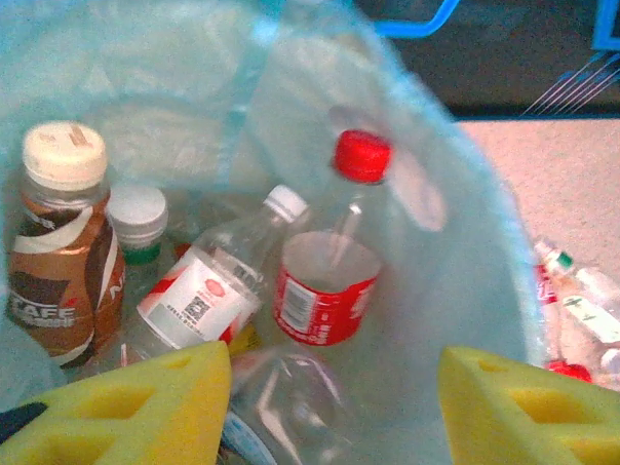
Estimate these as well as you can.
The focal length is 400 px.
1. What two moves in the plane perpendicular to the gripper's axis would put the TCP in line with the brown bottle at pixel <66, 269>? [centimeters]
Left by 13.5 centimeters, down by 4.1 centimeters
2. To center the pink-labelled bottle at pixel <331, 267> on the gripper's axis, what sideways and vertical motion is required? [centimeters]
Left by 0.2 centimeters, down by 6.3 centimeters
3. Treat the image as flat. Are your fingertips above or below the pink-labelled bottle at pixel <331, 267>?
Below
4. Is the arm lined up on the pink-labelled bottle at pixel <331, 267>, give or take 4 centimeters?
No
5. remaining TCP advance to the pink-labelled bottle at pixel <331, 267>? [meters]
0.133 meters
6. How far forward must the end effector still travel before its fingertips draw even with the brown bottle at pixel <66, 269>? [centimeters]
9.7 centimeters
